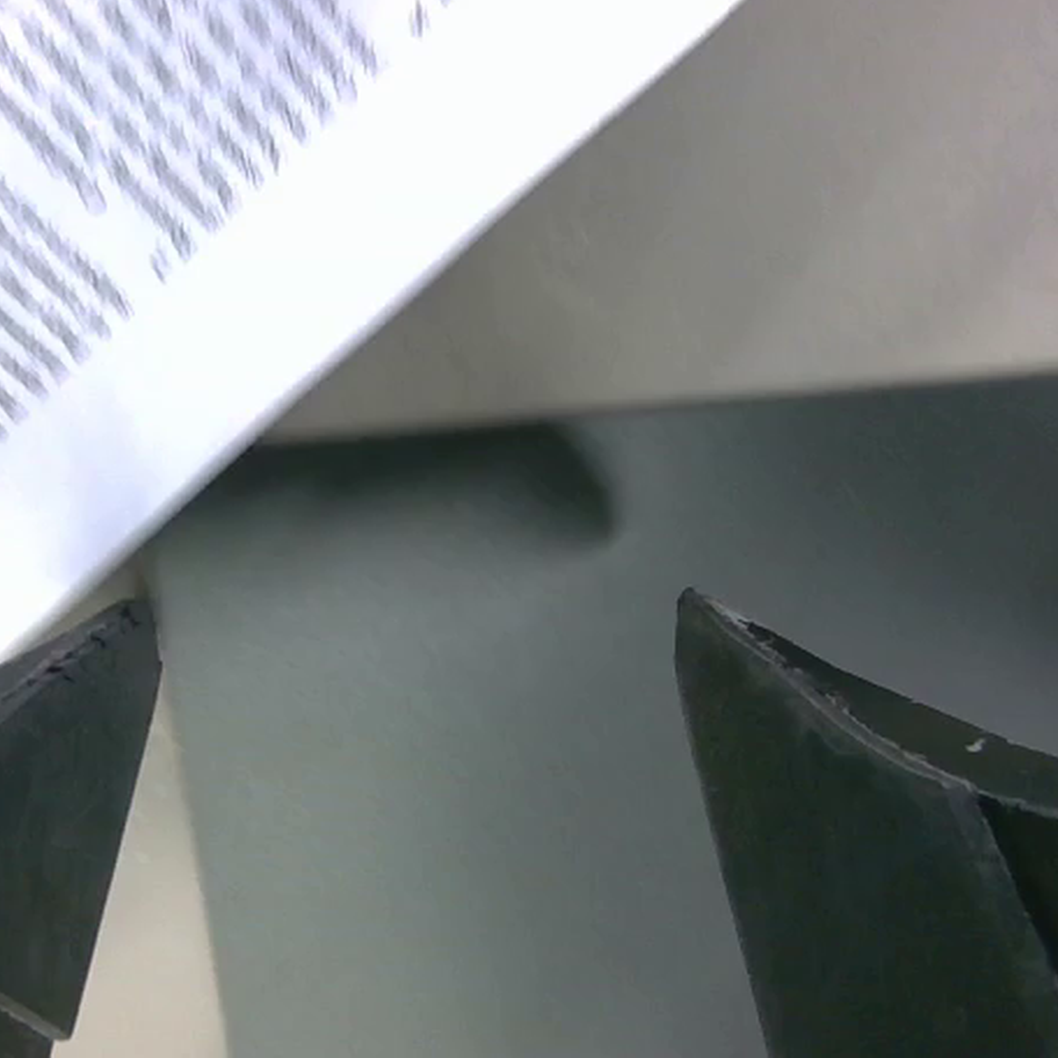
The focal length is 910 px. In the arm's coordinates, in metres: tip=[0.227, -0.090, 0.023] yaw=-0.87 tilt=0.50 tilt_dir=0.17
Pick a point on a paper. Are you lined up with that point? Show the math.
Paper: at (19, 221)
Spot straight below the gripper: (393, 581)
Gap right in the image ≈ -0.050 m
Gap up in the image ≈ 0.065 m
Image right, in the arm's axes = (cos(yaw), sin(yaw)) = (cos(-0.87), sin(-0.87)) = (0.645, -0.764)
Image up, in the arm's axes = (-sin(yaw), cos(yaw)) = (0.764, 0.645)
Move = gap right × image right + gap up × image up = -0.050 × (0.645, -0.764) + 0.065 × (0.764, 0.645) = (0.017, 0.080) m
New position = tip + move = (0.227, -0.090) + (0.017, 0.080) = (0.244, -0.010) m
Length of the move = √(0.017² + 0.080²) = 0.082 m
Lined up (within 0.02 m)? 0.082 ≥ 0.02, so no
